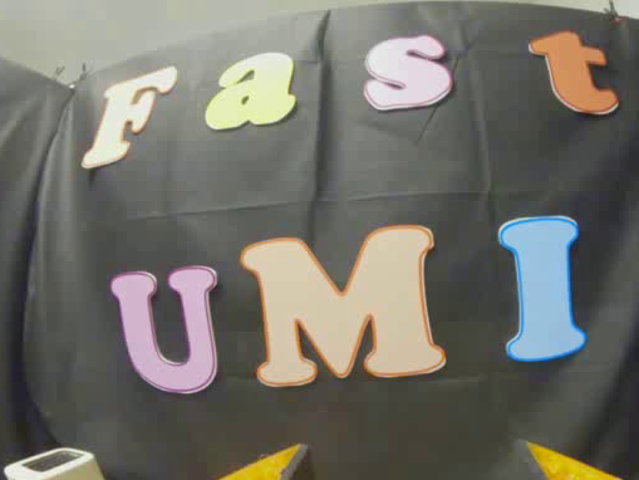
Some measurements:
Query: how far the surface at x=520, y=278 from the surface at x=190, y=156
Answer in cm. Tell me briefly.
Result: Around 75.6 cm, point to point.
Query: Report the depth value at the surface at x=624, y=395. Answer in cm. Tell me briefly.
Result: About 58.2 cm from the camera.
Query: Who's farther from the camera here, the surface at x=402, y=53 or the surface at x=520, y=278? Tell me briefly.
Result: The surface at x=402, y=53, by depth.
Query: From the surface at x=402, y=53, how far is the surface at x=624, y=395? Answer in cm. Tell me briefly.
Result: It's about 97.3 cm.
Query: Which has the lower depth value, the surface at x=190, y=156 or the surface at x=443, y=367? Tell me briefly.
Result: The surface at x=443, y=367 sits closer.
